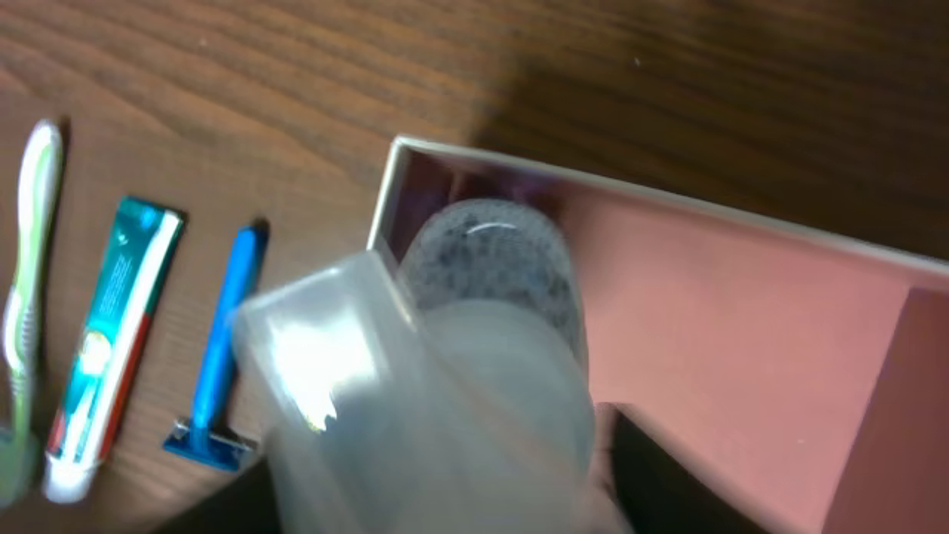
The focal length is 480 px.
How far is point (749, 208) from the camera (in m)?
0.195
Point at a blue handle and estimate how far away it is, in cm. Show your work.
Position in the image: (212, 390)
Endpoints: (202, 430), (253, 227)
Size in pixels = √((253 - 202)² + (430 - 227)²) = 209 px
True size ≈ 9.5 cm
Distance = focal length × true size / size in pixels = 480 × 9.5 / 209 = 21.8 cm
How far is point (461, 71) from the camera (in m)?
0.202
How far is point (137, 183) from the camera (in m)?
0.224
